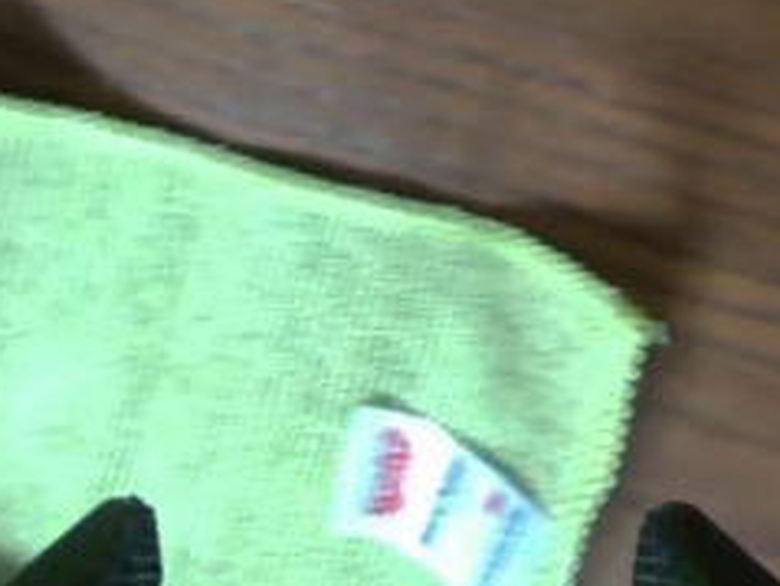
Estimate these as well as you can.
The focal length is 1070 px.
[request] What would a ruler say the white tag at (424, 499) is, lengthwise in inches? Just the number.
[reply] 1.4
